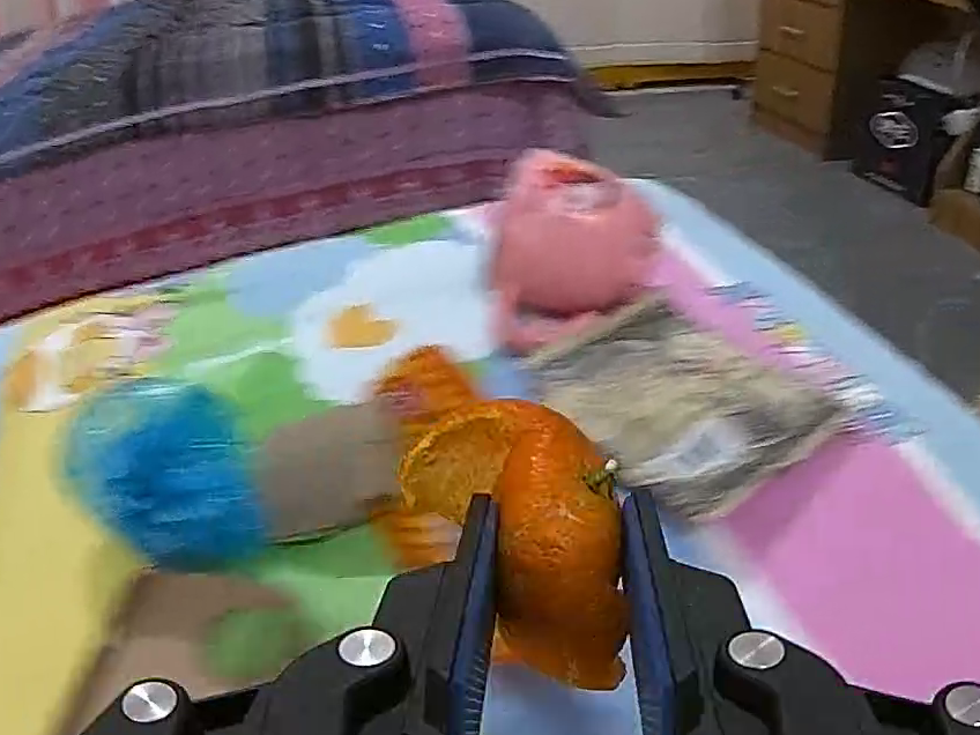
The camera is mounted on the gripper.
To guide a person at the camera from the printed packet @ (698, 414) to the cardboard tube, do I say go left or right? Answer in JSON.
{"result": "left"}

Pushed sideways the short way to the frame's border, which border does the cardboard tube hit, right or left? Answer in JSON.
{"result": "left"}

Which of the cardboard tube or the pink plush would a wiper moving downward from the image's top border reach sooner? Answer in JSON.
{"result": "the pink plush"}

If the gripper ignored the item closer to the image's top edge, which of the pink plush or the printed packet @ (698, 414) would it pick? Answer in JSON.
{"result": "the printed packet"}

